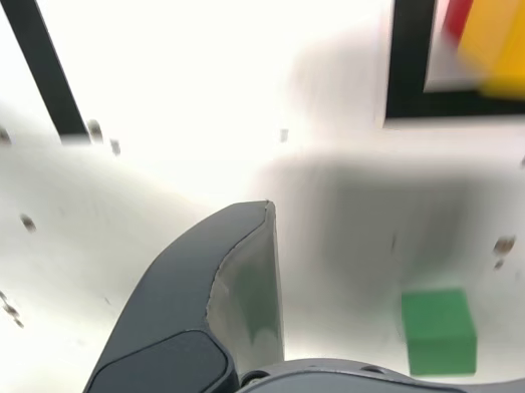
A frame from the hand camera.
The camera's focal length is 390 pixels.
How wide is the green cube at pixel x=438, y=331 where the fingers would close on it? Around 40 mm.
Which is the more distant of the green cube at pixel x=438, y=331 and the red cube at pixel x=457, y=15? The green cube.
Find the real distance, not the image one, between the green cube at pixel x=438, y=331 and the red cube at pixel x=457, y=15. Around 171 mm.
